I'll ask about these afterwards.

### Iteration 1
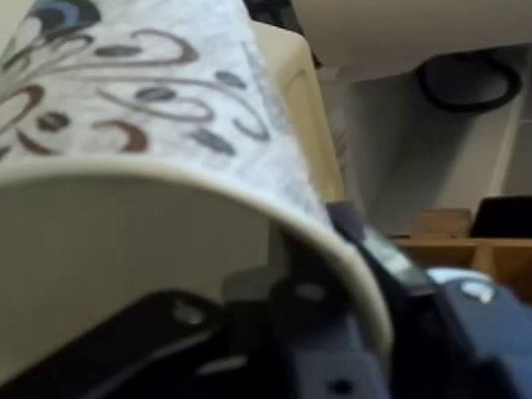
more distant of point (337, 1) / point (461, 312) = point (337, 1)
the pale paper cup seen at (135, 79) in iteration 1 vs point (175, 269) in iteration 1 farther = point (175, 269) in iteration 1

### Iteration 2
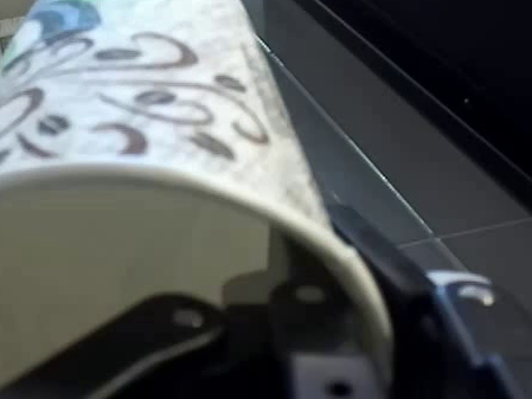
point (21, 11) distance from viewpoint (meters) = 0.508
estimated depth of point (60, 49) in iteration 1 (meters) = 0.152

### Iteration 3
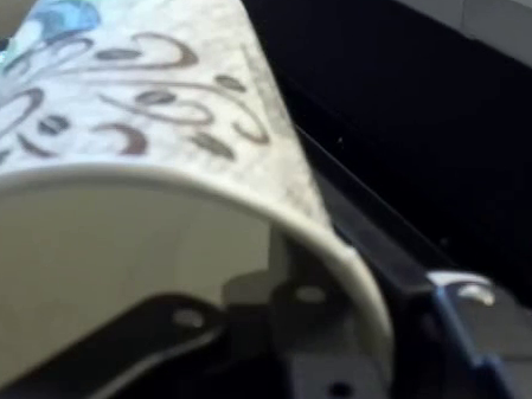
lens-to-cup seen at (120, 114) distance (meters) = 0.130
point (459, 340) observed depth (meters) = 0.118
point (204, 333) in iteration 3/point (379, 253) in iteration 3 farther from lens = point (379, 253) in iteration 3
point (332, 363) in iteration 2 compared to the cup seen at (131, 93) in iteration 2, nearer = point (332, 363) in iteration 2

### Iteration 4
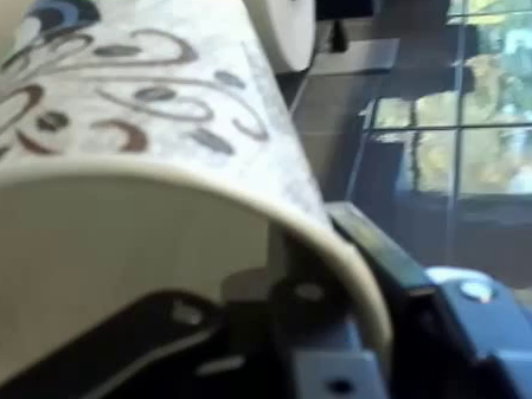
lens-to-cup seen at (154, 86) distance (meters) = 0.137

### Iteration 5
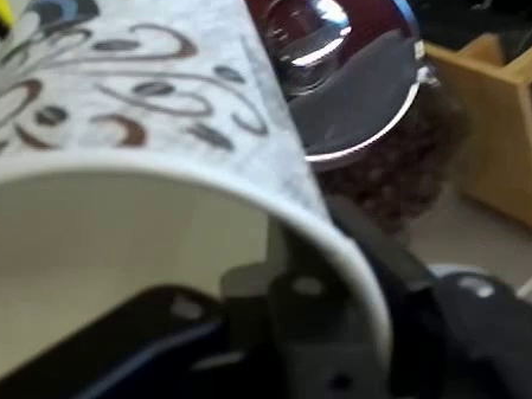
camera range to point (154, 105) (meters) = 0.131

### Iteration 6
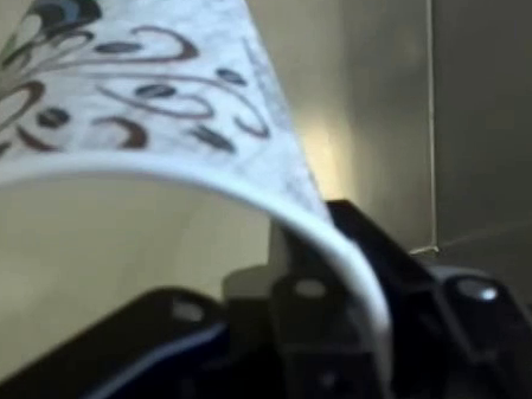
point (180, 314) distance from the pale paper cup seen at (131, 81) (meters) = 0.041
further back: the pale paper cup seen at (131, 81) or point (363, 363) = pale paper cup seen at (131, 81)
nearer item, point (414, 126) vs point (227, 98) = point (227, 98)
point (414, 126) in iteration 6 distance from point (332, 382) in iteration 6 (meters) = 0.371
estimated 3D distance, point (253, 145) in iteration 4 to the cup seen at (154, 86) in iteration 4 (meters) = 0.019
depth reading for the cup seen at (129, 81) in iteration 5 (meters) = 0.137
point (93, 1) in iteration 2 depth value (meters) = 0.175
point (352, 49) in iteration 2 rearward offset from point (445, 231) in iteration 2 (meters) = 0.285
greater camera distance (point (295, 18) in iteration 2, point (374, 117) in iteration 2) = point (295, 18) in iteration 2
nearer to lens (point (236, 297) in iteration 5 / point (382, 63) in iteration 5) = point (236, 297) in iteration 5
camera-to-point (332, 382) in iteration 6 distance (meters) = 0.100
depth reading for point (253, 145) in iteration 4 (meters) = 0.133
